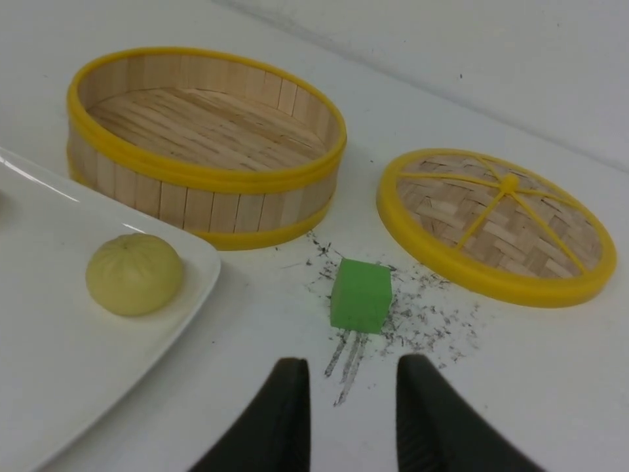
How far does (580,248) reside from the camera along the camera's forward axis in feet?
1.66

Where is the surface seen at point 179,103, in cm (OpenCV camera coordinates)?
(-12.5, -12.3, 55.8)

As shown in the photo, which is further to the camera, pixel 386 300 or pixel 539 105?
pixel 539 105

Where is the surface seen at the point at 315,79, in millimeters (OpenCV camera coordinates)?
(1, -195, 747)

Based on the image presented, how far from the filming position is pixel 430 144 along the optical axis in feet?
2.18

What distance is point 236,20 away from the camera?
0.86 meters

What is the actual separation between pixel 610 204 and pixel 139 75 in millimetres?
499

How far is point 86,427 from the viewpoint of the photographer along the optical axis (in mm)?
296

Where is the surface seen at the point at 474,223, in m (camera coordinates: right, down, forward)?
(0.134, -0.011, 0.495)

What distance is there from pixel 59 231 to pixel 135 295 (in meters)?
0.10

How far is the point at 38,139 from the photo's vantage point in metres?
0.51

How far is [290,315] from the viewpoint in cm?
40.3

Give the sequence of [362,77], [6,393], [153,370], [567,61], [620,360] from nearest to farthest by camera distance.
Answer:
1. [6,393]
2. [153,370]
3. [620,360]
4. [567,61]
5. [362,77]

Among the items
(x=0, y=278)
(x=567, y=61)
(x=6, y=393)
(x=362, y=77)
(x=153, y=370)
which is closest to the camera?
(x=6, y=393)

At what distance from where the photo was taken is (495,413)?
369 millimetres

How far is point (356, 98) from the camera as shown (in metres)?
0.73

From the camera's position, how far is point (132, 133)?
49.8cm

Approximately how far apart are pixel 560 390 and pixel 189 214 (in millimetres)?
282

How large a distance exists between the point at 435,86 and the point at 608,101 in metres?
0.21

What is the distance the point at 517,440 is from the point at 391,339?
0.327ft

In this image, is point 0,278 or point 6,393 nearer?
point 6,393

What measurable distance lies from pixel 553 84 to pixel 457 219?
32.6cm

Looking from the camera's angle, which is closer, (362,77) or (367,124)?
(367,124)
